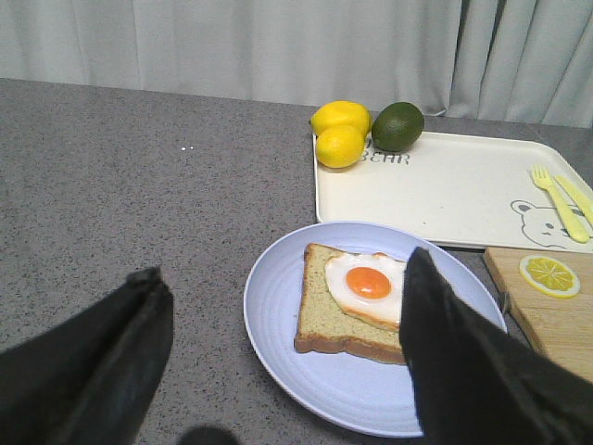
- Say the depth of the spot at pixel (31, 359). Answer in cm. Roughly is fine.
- It's about 7 centimetres away.
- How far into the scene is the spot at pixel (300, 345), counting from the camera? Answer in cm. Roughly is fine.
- It's 37 centimetres away.
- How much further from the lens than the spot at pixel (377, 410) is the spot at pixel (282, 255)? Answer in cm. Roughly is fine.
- 10 centimetres farther.
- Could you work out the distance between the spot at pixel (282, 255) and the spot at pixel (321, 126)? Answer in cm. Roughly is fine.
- Just about 25 centimetres.
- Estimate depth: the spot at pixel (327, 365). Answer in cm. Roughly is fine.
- The depth is 37 centimetres.
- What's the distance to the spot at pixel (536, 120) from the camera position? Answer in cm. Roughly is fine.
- 81 centimetres.
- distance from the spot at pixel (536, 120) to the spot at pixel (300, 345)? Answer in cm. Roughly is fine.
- Roughly 66 centimetres in a straight line.
